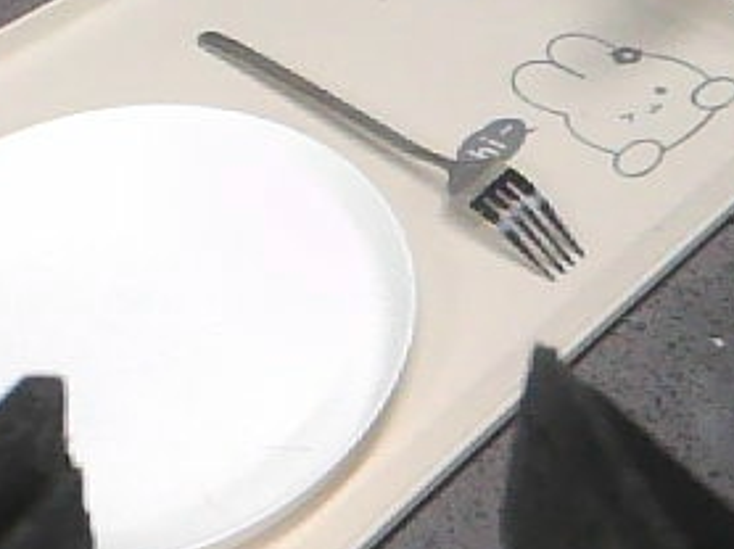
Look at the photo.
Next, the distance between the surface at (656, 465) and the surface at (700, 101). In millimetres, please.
387 millimetres
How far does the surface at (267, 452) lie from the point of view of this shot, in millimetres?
368 millimetres
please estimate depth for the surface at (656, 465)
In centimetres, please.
10.0 centimetres
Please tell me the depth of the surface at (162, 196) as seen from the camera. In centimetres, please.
43.7 centimetres
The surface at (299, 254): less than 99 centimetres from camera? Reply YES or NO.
YES
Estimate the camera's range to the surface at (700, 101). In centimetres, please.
46.6 centimetres
